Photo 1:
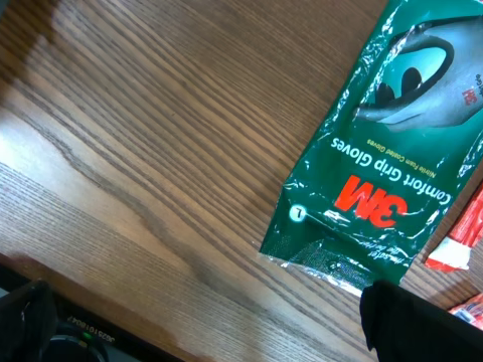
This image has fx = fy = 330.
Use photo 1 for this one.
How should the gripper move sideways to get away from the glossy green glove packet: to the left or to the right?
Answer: left
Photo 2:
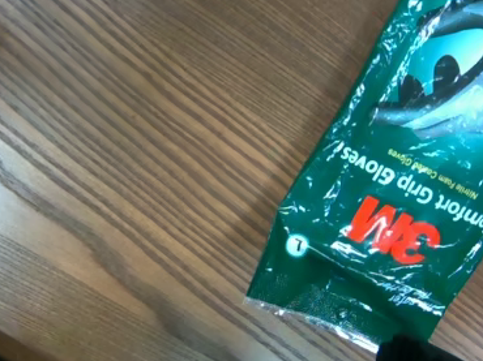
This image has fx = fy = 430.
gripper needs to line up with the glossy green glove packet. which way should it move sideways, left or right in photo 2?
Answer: right
